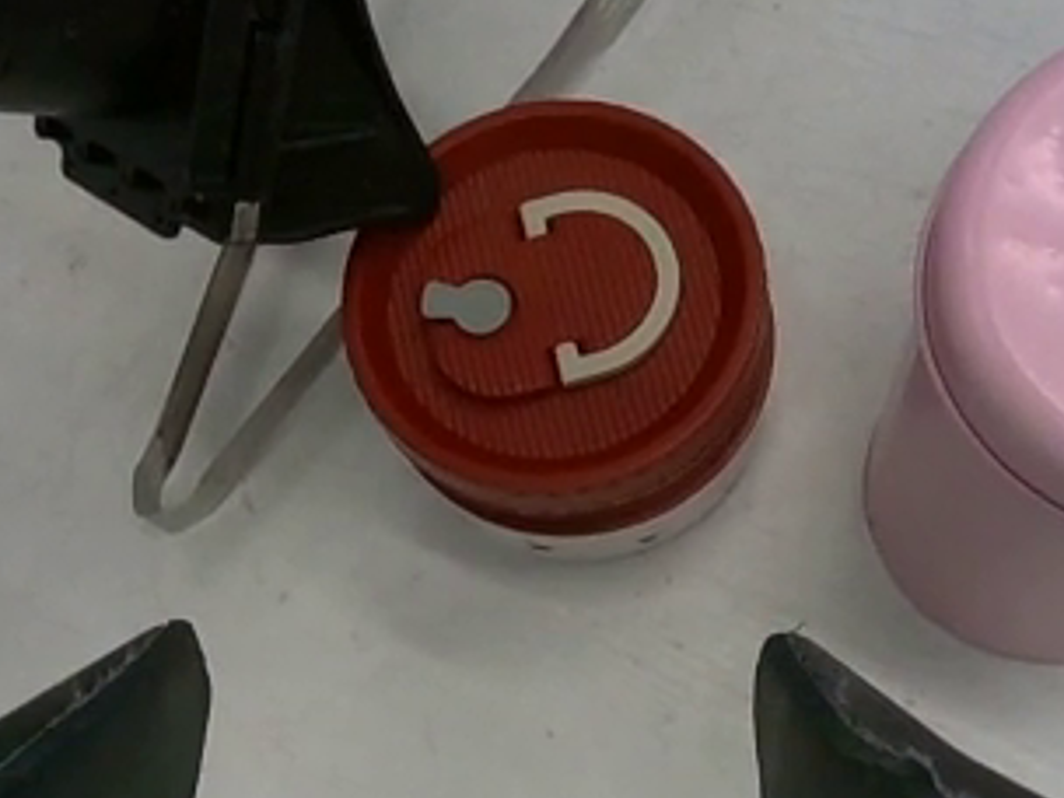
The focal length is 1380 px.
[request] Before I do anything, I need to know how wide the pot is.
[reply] It measures about 0.109 meters.
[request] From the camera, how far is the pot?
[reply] About 0.375 meters from the camera.
